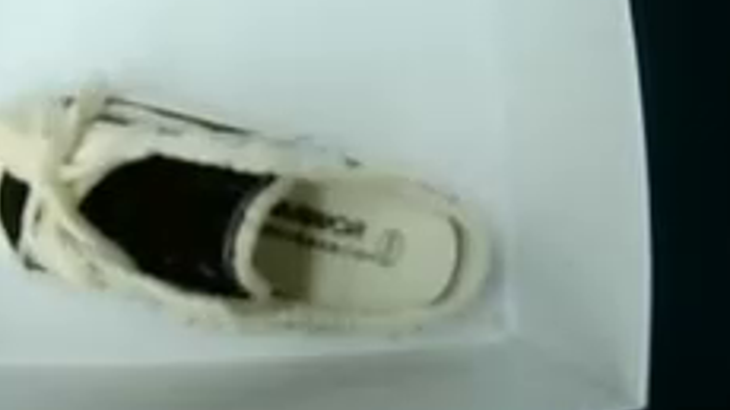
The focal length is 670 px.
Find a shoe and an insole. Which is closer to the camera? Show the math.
Shoe: pixel (217, 220), depth ≈ 27.6 cm
Insole: pixel (350, 243), depth ≈ 31.6 cm
Depths: 27.6 < 31.6
Answer: shoe
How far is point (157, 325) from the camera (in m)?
0.34
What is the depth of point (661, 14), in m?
0.35
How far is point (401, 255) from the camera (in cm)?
31.4
